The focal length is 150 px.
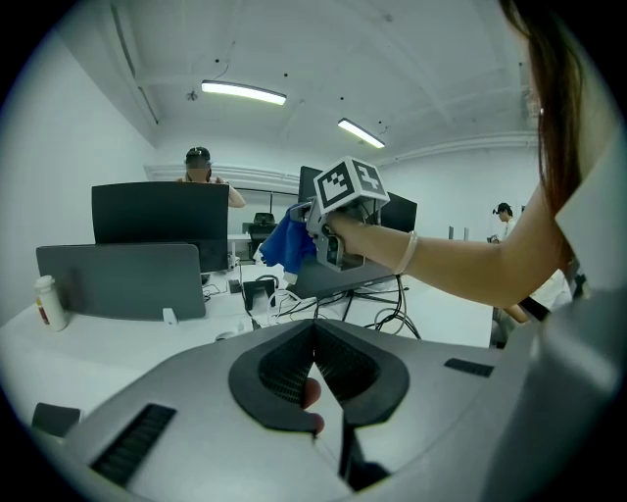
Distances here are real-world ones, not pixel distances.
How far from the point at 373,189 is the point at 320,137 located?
3866mm

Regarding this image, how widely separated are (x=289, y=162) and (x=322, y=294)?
132.63 inches

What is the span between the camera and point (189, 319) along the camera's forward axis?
0.377 m

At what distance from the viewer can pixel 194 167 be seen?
2.437ft

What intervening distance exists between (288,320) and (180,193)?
1.987 ft

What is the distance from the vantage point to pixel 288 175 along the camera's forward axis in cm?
292.3

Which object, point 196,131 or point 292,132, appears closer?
point 196,131

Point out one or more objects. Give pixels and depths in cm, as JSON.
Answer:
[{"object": "cloth", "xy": [287, 241], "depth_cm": 31.2}]

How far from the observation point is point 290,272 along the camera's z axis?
0.308 metres

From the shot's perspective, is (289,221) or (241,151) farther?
(241,151)

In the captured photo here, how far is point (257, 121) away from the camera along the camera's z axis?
7.968ft

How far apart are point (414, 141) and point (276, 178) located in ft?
10.936

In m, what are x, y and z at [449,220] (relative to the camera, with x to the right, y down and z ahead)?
(2.783, -0.570, 2.351)

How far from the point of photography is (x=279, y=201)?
11.708 feet

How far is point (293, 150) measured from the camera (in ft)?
9.908

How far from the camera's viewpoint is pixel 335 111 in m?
2.252

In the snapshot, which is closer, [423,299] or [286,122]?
[423,299]

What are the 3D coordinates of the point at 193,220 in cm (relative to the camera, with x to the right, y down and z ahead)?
(-45.9, -10.8, 47.8)
